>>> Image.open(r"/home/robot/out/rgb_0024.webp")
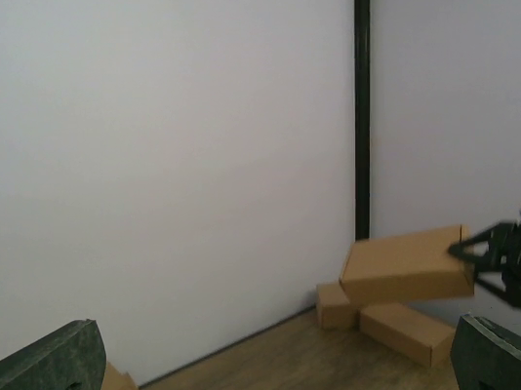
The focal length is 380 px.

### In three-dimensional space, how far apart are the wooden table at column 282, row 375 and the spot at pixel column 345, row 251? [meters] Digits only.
0.439

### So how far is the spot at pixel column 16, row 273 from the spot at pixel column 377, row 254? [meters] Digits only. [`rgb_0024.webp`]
0.573

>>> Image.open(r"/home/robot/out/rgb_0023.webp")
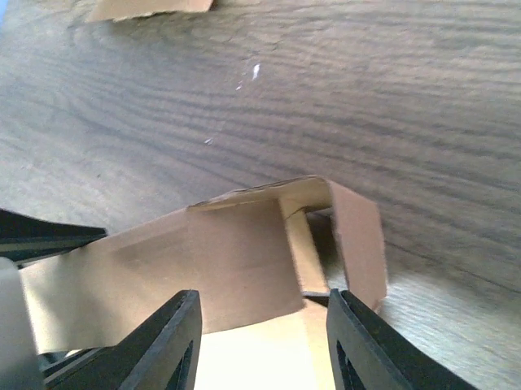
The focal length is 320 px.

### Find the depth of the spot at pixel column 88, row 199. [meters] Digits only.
0.319

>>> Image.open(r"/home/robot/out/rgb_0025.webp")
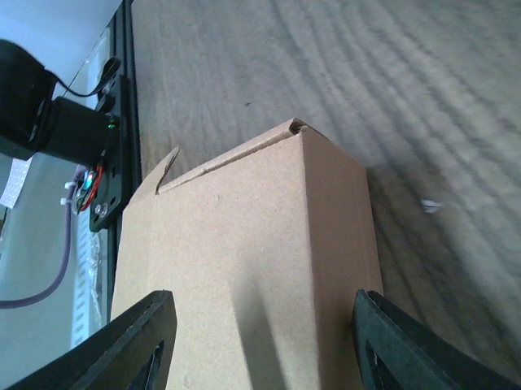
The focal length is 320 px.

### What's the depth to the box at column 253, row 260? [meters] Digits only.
0.106

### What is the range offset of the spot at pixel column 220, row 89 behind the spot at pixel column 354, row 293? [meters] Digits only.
0.143

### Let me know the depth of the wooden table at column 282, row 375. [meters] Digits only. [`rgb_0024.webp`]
0.741

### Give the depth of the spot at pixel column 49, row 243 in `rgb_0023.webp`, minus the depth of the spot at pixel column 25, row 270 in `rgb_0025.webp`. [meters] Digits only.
-0.358

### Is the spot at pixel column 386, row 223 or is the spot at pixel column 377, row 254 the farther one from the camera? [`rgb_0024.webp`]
spot at pixel column 386, row 223

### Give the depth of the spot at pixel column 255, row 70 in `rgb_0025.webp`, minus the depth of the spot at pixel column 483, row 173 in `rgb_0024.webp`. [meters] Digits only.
-0.579

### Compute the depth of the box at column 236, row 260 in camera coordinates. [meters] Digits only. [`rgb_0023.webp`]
0.122

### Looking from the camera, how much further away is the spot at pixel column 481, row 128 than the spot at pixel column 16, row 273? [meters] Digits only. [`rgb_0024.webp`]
0.173

